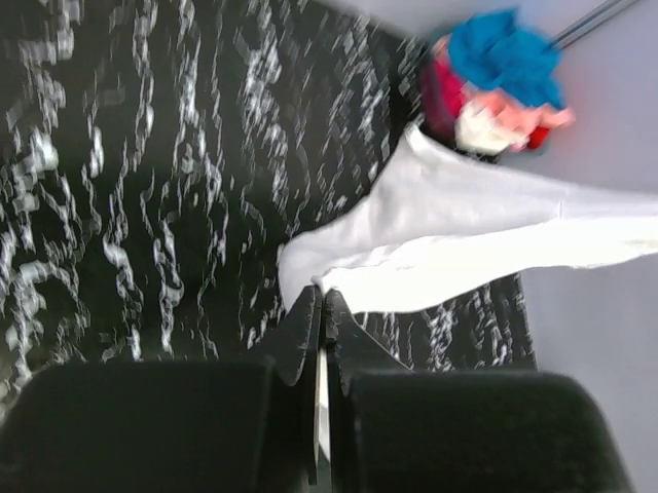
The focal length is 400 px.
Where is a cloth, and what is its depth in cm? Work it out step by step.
Location: (495, 53)
Edge pixels: (452, 33), (554, 69)
Size in pixels = √((554 - 452)² + (69 - 33)²) = 108 px
Physical size ≈ 20.4 cm
Depth = focal length · physical size / size in pixels = 400 · 20.4 / 108 = 75.6 cm
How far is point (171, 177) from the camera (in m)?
0.519
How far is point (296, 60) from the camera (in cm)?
67.8
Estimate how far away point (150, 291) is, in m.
0.475
